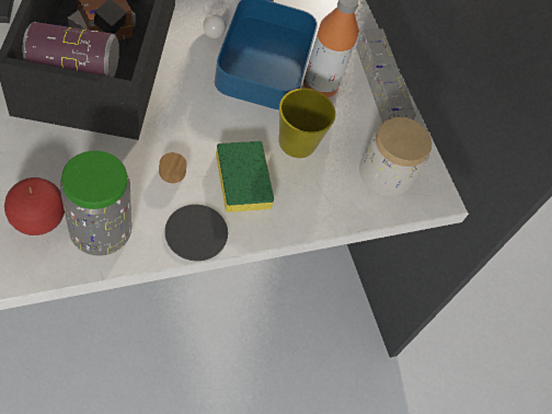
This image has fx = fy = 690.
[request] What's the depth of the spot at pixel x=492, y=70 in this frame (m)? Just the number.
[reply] 1.152
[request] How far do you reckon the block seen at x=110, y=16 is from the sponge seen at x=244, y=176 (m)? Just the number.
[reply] 0.327
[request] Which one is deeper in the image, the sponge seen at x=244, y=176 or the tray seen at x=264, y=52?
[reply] tray
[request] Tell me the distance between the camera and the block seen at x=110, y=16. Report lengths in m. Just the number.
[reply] 1.057
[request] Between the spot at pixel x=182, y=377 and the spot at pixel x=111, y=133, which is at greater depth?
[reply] spot at pixel x=182, y=377
